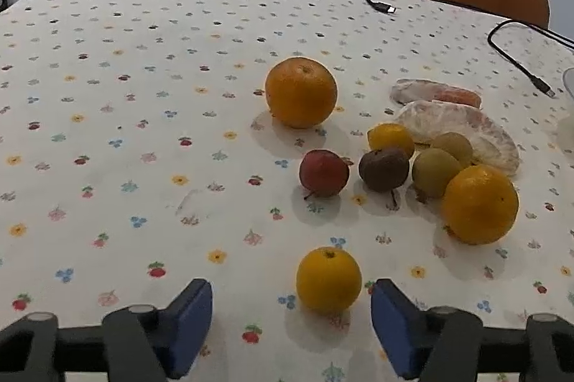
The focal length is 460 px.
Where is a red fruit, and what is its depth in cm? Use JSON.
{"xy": [323, 172], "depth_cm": 21.9}
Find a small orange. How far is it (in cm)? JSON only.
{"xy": [328, 278], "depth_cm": 16.8}
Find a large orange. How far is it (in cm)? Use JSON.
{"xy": [480, 204], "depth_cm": 20.7}
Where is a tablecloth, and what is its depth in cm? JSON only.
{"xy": [63, 150], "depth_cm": 22.1}
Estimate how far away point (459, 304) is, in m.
0.192
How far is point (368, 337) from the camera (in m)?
0.172
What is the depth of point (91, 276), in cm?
16.8
